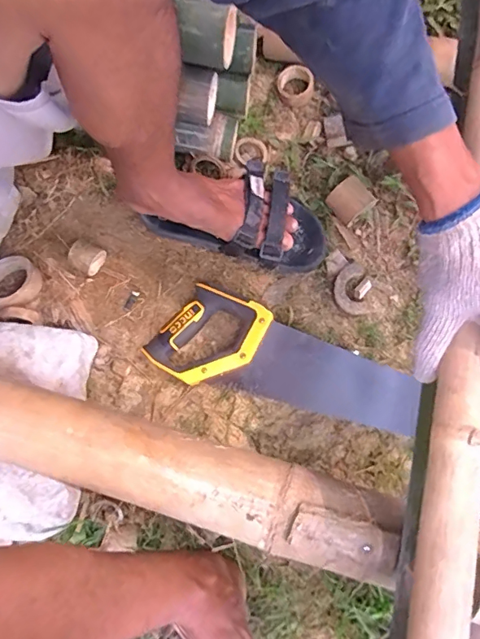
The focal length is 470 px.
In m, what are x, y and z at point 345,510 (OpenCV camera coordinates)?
(0.102, 0.186, 0.457)

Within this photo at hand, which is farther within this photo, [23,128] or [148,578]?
[148,578]

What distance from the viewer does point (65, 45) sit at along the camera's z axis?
28.4 cm

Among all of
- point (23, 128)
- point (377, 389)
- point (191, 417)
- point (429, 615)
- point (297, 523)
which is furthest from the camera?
point (191, 417)

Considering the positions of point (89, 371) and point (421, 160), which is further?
point (89, 371)

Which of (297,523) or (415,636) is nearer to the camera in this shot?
(415,636)

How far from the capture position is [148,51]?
0.311 metres

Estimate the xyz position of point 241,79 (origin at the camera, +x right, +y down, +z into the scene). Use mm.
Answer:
(2, -343, 670)

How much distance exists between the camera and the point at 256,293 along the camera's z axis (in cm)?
68.2

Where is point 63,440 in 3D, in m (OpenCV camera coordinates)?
(-0.182, 0.125, 0.487)

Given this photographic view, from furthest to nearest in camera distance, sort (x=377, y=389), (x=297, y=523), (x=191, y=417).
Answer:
(x=191, y=417) > (x=377, y=389) > (x=297, y=523)

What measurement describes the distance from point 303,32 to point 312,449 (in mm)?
460

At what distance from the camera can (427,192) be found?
355 mm

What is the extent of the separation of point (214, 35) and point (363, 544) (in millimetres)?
561

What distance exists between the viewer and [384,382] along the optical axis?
0.583 meters

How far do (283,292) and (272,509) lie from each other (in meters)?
0.313

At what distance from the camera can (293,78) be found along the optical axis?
740 mm

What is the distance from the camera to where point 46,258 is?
0.704 meters

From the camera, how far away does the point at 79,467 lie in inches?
18.97

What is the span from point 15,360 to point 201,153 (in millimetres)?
379

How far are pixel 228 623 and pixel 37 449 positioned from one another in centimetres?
27.3

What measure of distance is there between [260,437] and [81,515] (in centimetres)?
26.0

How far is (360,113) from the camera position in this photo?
36.4 cm
